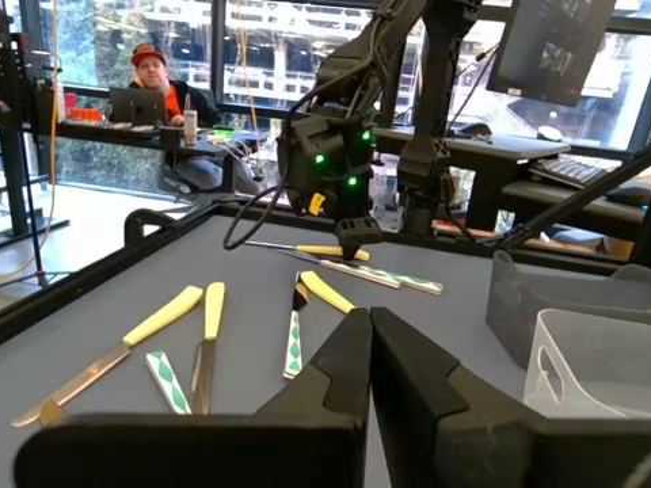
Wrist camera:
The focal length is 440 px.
Range to pixel (518, 266)?
a) 4.9 feet
b) 10.1 feet
c) 2.4 feet
d) 20.7 feet
c) 2.4 feet
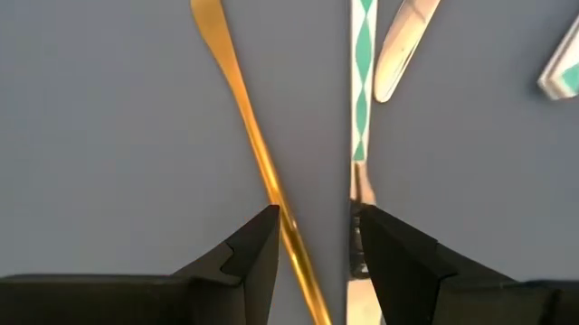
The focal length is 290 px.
Range to pixel (97, 175)?
a) 0.4 feet
b) 0.3 feet
a) 0.4 feet
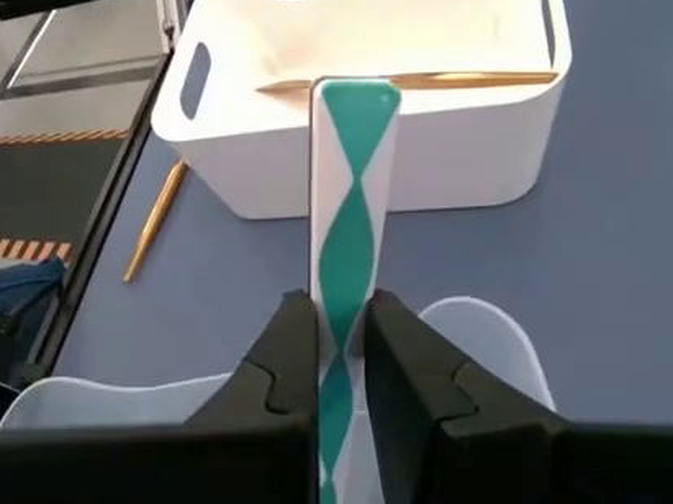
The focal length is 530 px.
Range to pixel (17, 82)?
a) 11.4 feet
b) 6.9 feet
c) 18.6 feet
b) 6.9 feet
